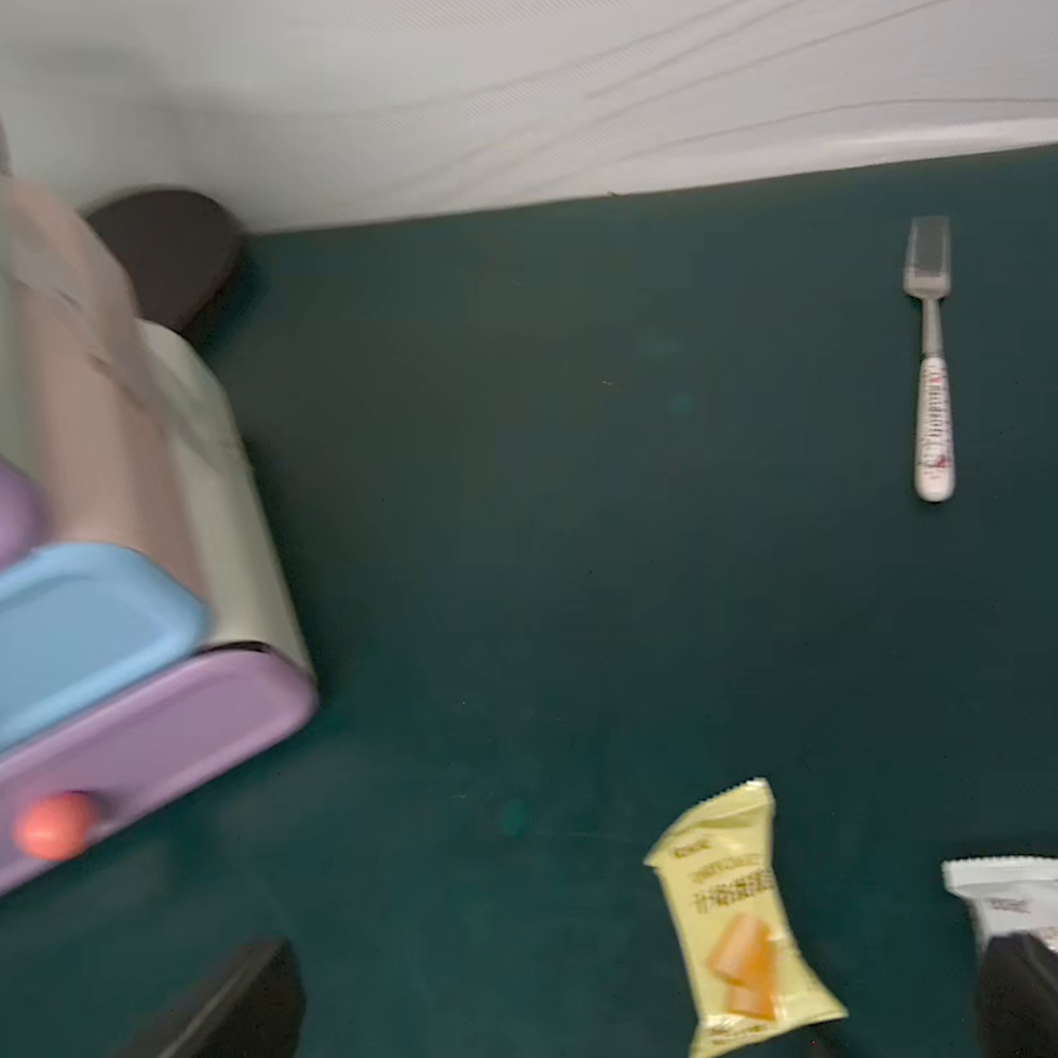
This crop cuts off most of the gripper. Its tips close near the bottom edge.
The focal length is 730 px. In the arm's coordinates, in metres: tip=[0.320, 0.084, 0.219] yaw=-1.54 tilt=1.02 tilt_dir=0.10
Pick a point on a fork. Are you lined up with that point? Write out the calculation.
Fork: pixel (934, 367)
Spot straight below the gripper: (681, 1046)
Offset right in the image: about 0.154 m
Offset up in the image: about 0.300 m
Image right, in the arm's axes = (cos(yaw), sin(yaw)) = (cos(-1.54), sin(-1.54)) = (0.031, -1.000)
Image up, in the arm's axes = (-sin(yaw), cos(yaw)) = (1.000, 0.031)
Move = offset right * image right + offset up * image up = 0.154 * (0.031, -1.000) + 0.300 * (1.000, 0.031) = (0.305, -0.145) m
Goal = tip + move = (0.320, 0.084) + (0.305, -0.145) = (0.625, -0.061) m
Length of the move = sqrt(0.305^2 + (-0.145)^2) = 0.338 m
Lined up (within 0.02 m)? 0.338 >= 0.02, so no
